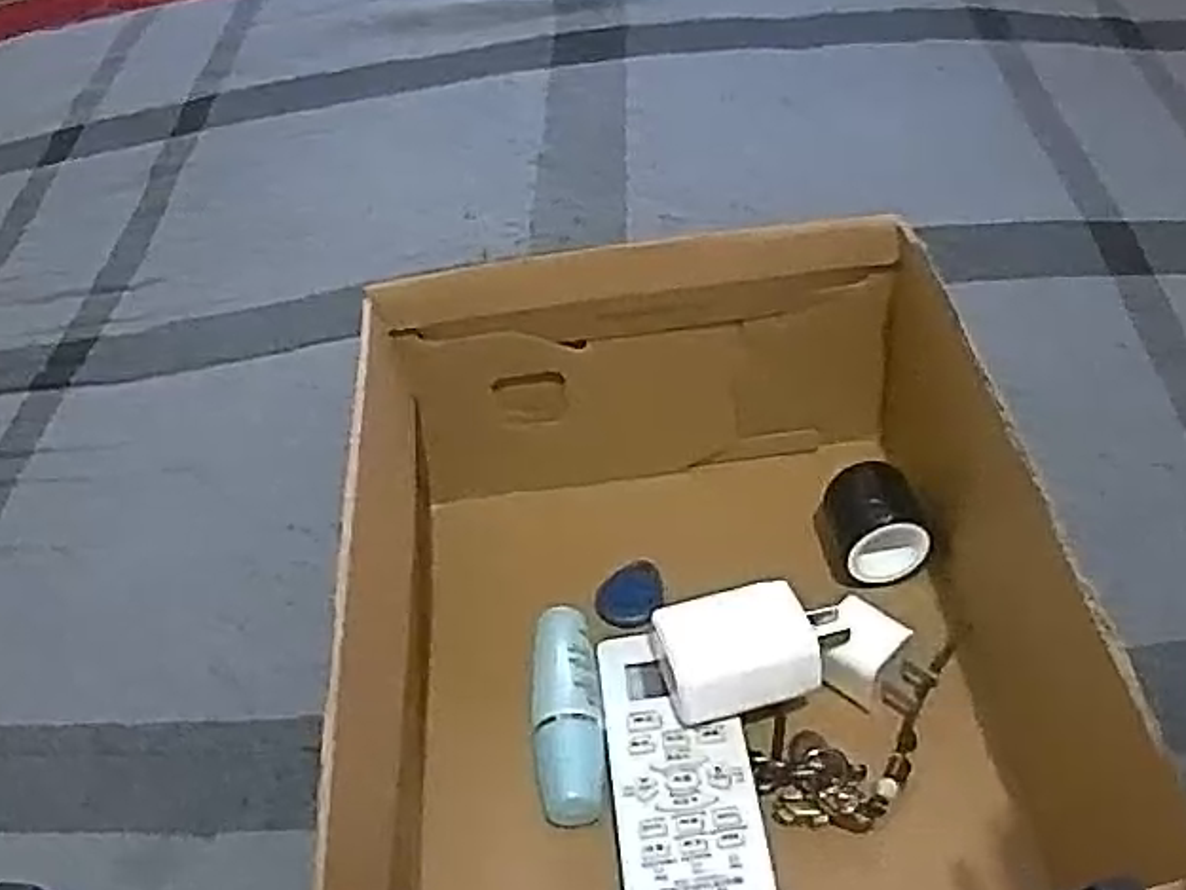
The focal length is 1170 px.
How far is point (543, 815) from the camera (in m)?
0.409
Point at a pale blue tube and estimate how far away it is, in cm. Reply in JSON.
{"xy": [568, 714], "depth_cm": 40.6}
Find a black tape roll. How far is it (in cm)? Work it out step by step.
Position in the image: (881, 524)
Edge pixels: (853, 466), (895, 586)
Span in pixels = sqrt((895 - 853)^2 + (586 - 466)^2) = 127 px
True span ≈ 5.0 cm
Depth = focal length * true span / span in pixels = 1170 * 5.0 / 127 = 46.1 cm
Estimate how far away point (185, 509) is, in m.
0.548
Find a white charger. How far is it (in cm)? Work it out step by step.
Position in the image: (739, 648)
Edge pixels: (664, 673), (816, 631)
Span in pixels = sqrt((816 - 664)^2 + (673 - 631)^2) = 158 px
True span ≈ 5.4 cm
Depth = focal length * true span / span in pixels = 1170 * 5.4 / 158 = 40.0 cm
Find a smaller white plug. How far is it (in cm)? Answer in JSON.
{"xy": [871, 657], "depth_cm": 40.4}
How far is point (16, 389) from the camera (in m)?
0.643
